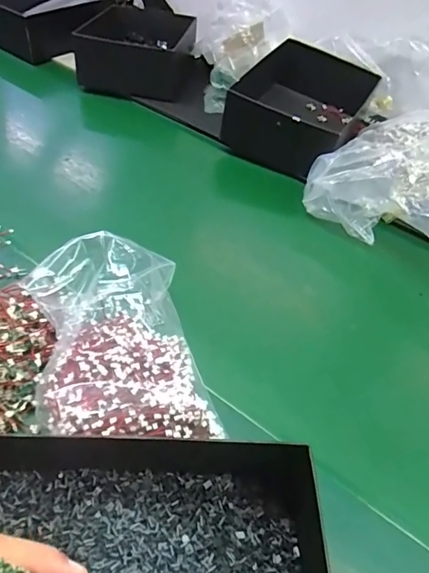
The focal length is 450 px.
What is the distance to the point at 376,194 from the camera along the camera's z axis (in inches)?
25.40

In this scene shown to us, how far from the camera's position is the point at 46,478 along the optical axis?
0.329m

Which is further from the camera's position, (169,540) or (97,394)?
(97,394)

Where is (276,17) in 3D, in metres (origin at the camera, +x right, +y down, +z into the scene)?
(0.121, -0.521, 0.877)

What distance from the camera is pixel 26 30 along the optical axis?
0.902 m

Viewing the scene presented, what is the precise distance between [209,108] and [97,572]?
0.784 metres

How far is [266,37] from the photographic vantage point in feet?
2.859

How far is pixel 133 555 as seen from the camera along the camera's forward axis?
0.947 feet

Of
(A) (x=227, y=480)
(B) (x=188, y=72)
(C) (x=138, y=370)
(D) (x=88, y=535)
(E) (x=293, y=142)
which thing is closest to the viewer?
(D) (x=88, y=535)

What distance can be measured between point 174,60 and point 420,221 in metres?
0.568

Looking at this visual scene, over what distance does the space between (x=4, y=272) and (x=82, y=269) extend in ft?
0.439

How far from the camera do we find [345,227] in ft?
2.090

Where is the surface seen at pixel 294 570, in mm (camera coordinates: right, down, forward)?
(53, 189, 302)

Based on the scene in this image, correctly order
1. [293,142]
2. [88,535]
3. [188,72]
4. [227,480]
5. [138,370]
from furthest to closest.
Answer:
1. [188,72]
2. [293,142]
3. [138,370]
4. [227,480]
5. [88,535]

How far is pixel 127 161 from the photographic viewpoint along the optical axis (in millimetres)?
851

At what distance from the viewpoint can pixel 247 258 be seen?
29.40 inches

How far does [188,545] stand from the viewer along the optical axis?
30.1 centimetres

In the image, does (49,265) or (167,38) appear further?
(167,38)

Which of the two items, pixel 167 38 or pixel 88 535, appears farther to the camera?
pixel 167 38

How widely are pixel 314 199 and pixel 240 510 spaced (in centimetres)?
44.4

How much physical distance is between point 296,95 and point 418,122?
24.3 centimetres

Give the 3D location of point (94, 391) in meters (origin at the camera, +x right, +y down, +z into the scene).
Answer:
(-0.097, 0.085, 0.366)

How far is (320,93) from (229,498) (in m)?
0.767
